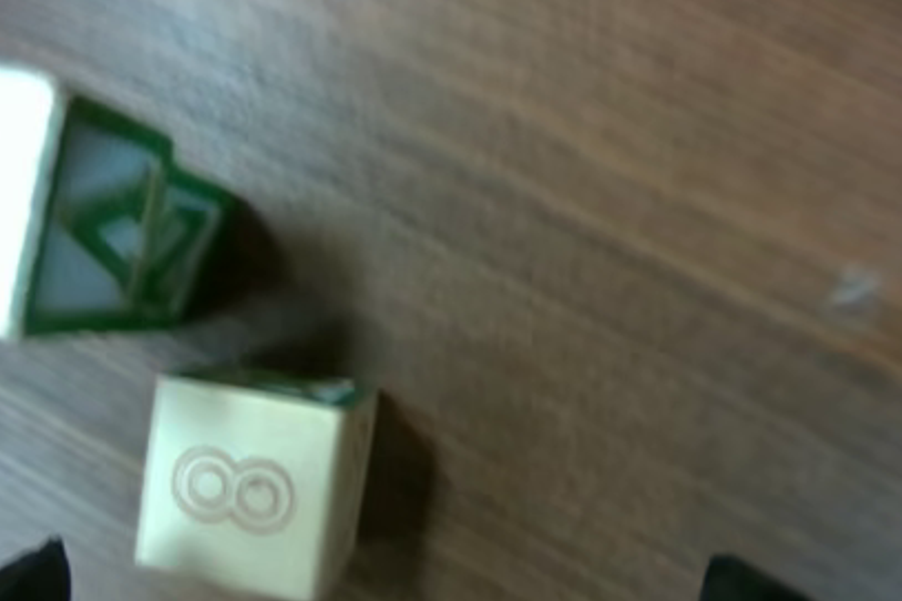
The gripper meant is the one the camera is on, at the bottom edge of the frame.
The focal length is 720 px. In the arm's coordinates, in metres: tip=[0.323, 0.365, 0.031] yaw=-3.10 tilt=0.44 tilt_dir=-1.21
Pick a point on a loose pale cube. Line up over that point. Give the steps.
Loose pale cube: at (253, 480)
Going straight down, the gripper lands at: (415, 506)
Offset right in the picture ≈ -0.021 m
Offset up in the picture ≈ 0.012 m
Picture right, in the arm's axes = (cos(yaw), sin(yaw)) = (cos(-3.10), sin(-3.10)) = (-0.999, -0.042)
Picture up, in the arm's axes = (-sin(yaw), cos(yaw)) = (0.042, -0.999)
Move = offset right × picture right + offset up × picture up = -0.021 × (-0.999, -0.042) + 0.012 × (0.042, -0.999) = (0.021, -0.011) m
Target = tip + move = (0.323, 0.365) + (0.021, -0.011) = (0.344, 0.354) m
Distance to move = √(0.021² + (-0.011)²) = 0.024 m
Lined up before the move (within 0.02 m)? 0.024 ≥ 0.02, so no
